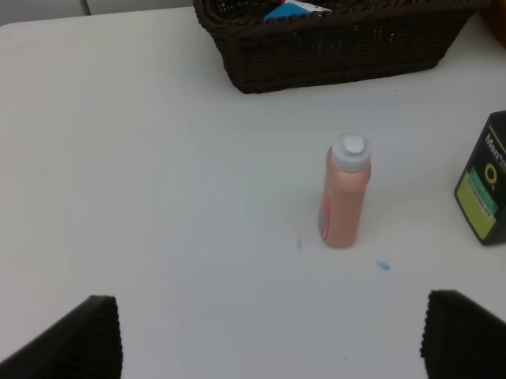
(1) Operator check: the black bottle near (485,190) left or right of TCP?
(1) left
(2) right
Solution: 2
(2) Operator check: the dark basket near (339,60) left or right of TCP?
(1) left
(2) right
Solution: 2
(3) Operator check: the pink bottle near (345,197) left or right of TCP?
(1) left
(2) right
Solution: 2
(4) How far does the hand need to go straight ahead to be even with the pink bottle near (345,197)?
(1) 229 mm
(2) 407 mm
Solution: 1
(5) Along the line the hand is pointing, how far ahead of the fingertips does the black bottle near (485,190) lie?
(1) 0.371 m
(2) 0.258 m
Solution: 2
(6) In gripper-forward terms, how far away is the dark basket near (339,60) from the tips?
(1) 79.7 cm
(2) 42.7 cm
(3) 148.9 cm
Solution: 2
